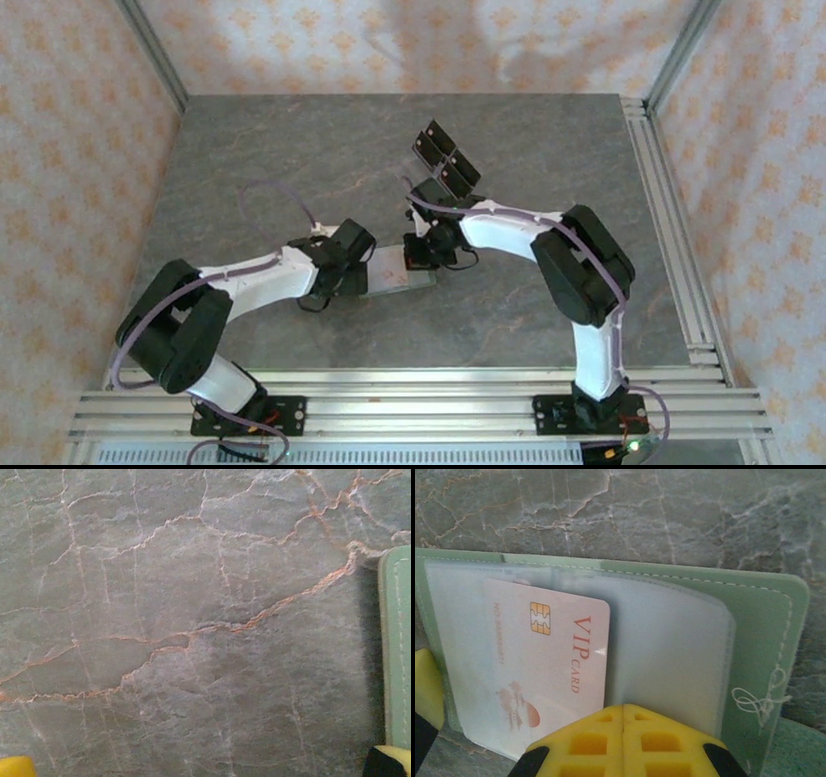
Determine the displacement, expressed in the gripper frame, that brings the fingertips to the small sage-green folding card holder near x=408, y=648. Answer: Right by 59 millimetres; up by 29 millimetres; forward by 16 millimetres
